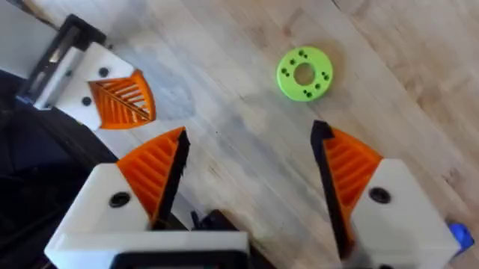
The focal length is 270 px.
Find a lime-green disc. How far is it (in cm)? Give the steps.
Location: (304, 54)
Edges: (279, 86), (329, 61)
Span in the image = sqrt((329 - 279)^2 + (86 - 61)^2) = 56 px
True span: about 8.9 cm
Distance from the camera = focal length * true span / span in the image = 270 * 8.9 / 56 = 42.9 cm
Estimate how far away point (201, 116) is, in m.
0.480
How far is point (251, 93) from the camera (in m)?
0.474
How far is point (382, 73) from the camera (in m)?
0.464
